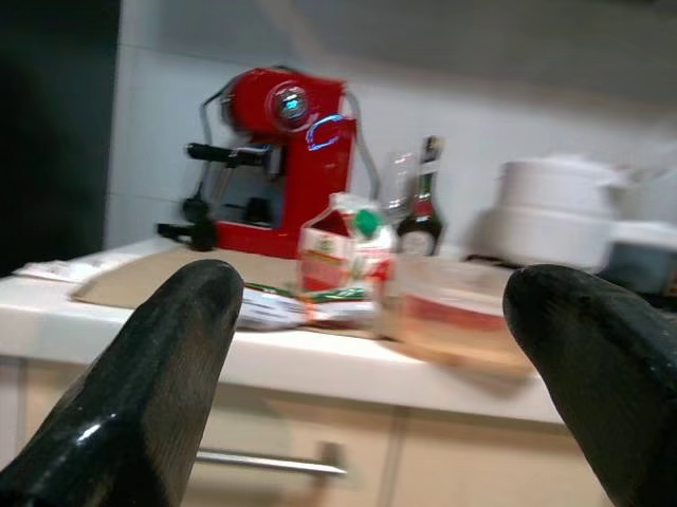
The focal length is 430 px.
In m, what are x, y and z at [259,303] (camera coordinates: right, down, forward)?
(-0.054, 0.039, 0.303)

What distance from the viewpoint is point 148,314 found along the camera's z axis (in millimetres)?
70

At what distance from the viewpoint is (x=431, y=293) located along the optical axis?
30.9 cm

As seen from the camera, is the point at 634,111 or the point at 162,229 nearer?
the point at 162,229

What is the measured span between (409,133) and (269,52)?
324 millimetres

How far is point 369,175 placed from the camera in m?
0.871

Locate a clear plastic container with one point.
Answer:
[450,318]

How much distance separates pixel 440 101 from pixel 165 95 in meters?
0.551

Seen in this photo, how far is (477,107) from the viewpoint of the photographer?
86.7 centimetres

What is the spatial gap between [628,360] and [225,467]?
31.9cm

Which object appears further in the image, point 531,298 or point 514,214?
point 514,214

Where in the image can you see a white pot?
(555, 206)

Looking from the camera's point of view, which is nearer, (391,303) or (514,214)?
(391,303)

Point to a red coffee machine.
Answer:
[280,158]

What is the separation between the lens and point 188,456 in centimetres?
7.3

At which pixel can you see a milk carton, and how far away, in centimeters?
(336, 248), 39.1 centimeters

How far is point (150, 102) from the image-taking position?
2.766 ft

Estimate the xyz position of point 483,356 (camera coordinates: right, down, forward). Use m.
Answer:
(0.106, 0.077, 0.305)

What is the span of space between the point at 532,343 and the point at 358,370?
0.225 metres

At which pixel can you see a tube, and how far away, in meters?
(297, 304), 0.321 meters

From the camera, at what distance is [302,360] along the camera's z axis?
0.302m

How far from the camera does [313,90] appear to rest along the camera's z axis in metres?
0.622
